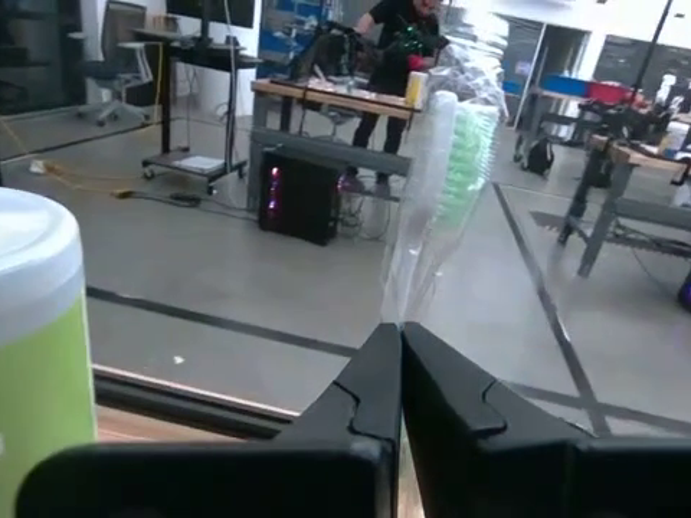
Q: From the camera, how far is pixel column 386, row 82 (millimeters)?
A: 2907 millimeters
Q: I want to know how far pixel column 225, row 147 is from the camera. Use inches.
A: 133.6 inches
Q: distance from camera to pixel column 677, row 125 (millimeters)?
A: 2545 millimeters
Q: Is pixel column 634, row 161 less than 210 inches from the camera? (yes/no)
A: Yes
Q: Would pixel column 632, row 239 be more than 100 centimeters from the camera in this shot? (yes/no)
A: Yes
